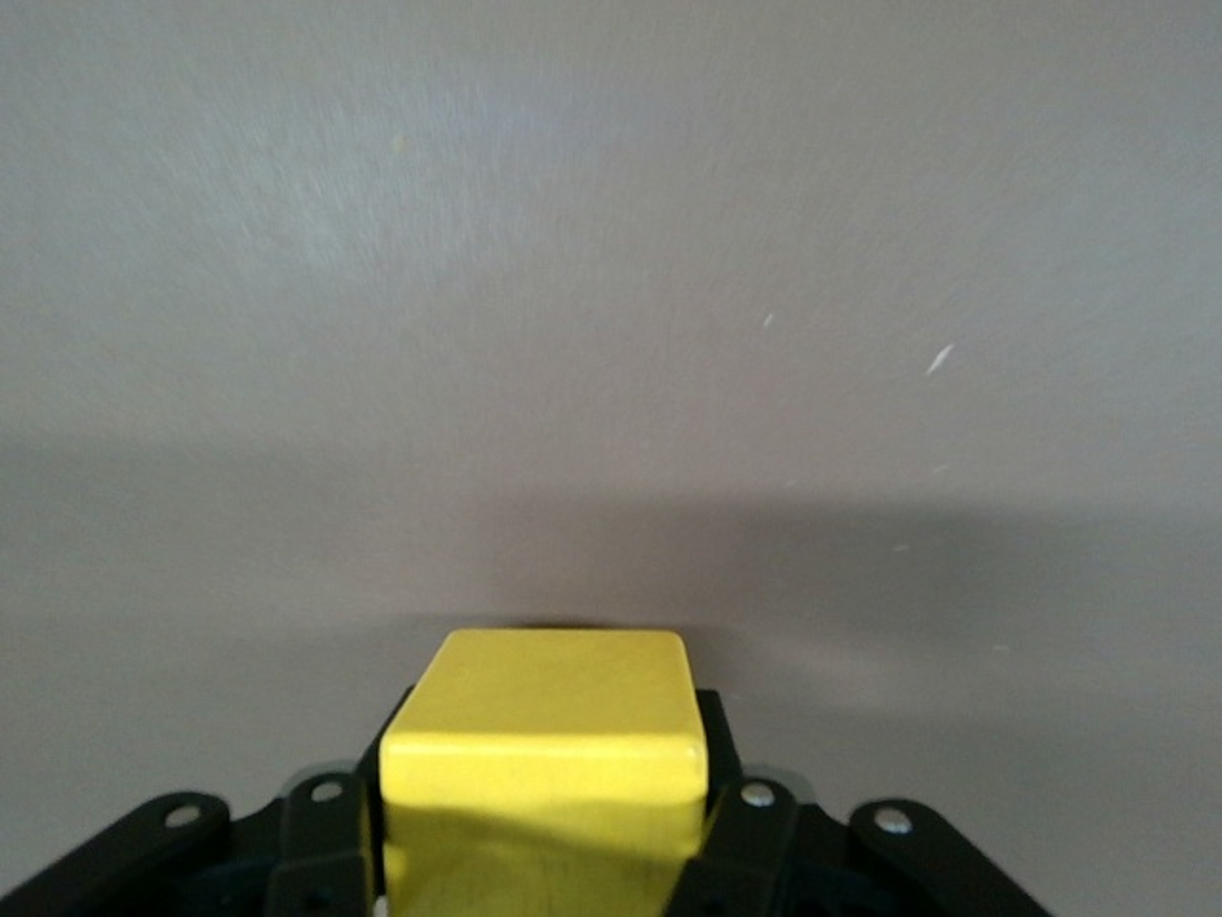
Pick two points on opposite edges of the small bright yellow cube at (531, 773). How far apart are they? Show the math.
Real size ≈ 5.3 cm
Opposite edges: (380, 773), (705, 773)
Size in pixels = 705 - 380 = 325 px
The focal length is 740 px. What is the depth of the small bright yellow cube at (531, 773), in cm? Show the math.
Distance = focal length * real size / size in pixels = 740 * 5.3 / 325 = 12.1 cm
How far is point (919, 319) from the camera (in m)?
0.165
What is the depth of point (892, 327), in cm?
16.5
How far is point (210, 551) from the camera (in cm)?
17.7
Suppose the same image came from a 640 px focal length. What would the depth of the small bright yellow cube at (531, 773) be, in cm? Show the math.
Distance = focal length * real size / size in pixels = 640 * 5.3 / 325 = 10.4 cm
